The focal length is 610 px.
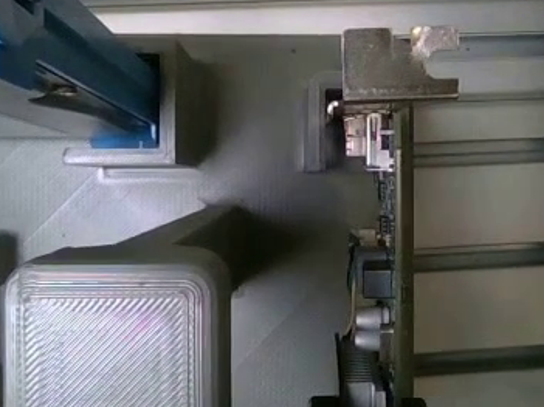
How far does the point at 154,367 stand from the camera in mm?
80

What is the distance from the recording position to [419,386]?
0.749 feet

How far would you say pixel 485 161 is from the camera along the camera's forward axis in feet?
0.740

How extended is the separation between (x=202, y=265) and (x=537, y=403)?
0.194 metres

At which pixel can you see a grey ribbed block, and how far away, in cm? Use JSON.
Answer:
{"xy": [112, 362], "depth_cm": 8.1}

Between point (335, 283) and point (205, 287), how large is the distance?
0.479 feet

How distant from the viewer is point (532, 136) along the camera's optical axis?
225 millimetres

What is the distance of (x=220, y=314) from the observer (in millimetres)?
84

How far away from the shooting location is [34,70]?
104mm

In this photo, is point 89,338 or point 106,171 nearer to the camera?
point 89,338

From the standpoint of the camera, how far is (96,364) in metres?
0.081

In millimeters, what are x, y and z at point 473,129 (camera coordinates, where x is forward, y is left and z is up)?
(225, -76, 28)

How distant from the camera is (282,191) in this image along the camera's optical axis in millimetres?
222

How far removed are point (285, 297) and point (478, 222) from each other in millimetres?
78

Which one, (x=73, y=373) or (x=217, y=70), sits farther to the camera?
(x=217, y=70)

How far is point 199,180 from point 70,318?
14.4 cm

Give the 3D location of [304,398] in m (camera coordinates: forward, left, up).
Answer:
(0.224, -0.012, -0.071)

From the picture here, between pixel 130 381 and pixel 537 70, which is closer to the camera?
pixel 130 381
